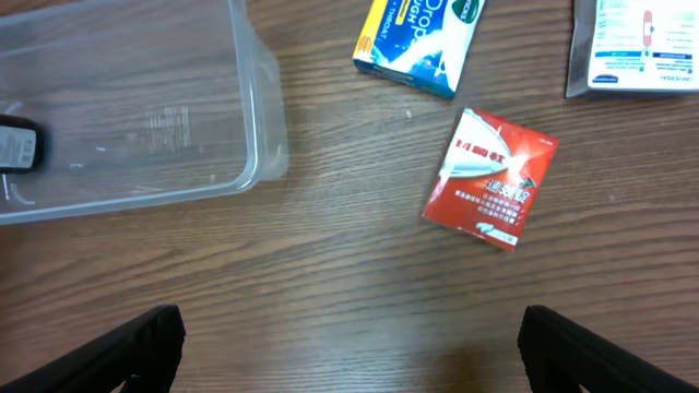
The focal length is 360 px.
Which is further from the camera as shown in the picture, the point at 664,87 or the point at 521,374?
the point at 521,374

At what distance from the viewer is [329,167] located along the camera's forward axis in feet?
1.000

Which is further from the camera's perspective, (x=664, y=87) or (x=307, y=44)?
(x=307, y=44)

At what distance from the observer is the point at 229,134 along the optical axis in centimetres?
31.7

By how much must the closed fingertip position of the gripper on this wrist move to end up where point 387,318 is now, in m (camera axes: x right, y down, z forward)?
(0.035, 0.070, 0.206)

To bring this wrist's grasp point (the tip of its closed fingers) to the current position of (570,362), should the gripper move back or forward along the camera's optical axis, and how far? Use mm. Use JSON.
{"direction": "back", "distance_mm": 21}

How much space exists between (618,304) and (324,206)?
0.800ft

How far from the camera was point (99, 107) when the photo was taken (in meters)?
0.336

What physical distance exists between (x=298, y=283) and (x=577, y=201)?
9.32 inches

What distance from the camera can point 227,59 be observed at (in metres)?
0.315

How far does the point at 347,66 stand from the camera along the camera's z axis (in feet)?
0.983

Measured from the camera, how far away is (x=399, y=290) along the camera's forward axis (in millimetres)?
299

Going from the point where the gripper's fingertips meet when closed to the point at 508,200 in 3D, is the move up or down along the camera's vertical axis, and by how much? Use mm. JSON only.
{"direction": "up", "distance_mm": 31}

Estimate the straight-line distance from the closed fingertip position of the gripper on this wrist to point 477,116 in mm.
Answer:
208

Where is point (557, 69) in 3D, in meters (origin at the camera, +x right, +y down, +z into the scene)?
(0.165, -0.098, 0.274)

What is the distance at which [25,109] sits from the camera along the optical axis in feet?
1.142

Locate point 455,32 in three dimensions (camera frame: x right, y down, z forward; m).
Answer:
(0.079, -0.118, 0.255)

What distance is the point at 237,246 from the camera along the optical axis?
0.320 meters

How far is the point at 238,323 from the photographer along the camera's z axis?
323 mm

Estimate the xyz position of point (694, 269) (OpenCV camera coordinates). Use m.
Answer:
(0.260, 0.055, 0.263)

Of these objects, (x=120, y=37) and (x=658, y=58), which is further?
(x=120, y=37)

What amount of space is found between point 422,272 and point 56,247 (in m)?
0.357

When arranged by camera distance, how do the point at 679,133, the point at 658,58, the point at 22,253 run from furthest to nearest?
the point at 22,253
the point at 679,133
the point at 658,58

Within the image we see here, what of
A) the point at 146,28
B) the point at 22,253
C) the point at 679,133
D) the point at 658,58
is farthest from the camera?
the point at 22,253

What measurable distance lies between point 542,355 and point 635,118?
0.269 m

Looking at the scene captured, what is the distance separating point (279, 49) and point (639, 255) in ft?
1.098

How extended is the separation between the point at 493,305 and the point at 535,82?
181 millimetres
